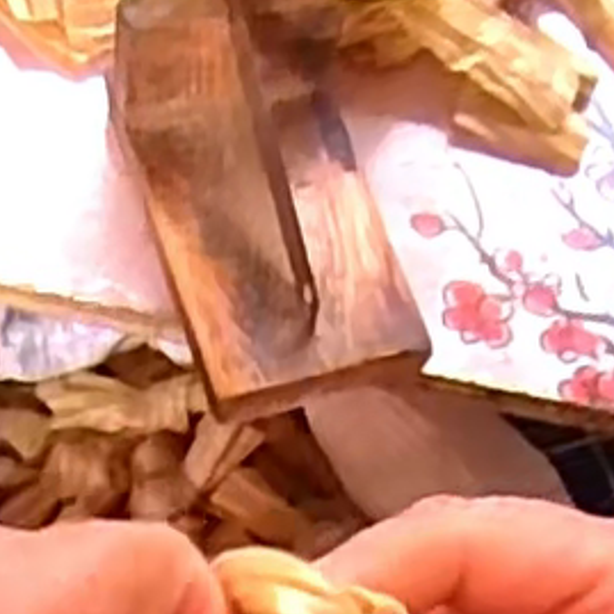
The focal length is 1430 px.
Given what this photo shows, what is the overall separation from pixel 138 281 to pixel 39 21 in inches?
3.49

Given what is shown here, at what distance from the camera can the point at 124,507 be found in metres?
0.475

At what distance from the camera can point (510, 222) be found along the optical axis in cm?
42.5

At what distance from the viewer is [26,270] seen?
0.396 metres

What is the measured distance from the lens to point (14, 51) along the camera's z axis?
42.7 centimetres

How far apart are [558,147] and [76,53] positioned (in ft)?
0.483

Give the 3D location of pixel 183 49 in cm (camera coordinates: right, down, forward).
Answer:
(-3.3, -6.9, 38.6)

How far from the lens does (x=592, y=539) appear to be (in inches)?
9.63

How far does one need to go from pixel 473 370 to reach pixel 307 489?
0.361 feet

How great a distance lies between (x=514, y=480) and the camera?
465 millimetres

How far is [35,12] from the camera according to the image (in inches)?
16.71

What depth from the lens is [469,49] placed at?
432mm

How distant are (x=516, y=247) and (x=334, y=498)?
11.9 cm

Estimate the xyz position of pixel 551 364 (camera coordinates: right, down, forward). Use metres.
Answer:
(0.068, 0.016, 0.404)

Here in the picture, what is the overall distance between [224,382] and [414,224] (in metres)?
0.085

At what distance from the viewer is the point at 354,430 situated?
0.471m

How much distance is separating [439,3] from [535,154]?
5.3 cm

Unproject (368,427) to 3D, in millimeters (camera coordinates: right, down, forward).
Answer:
(20, 40, 468)
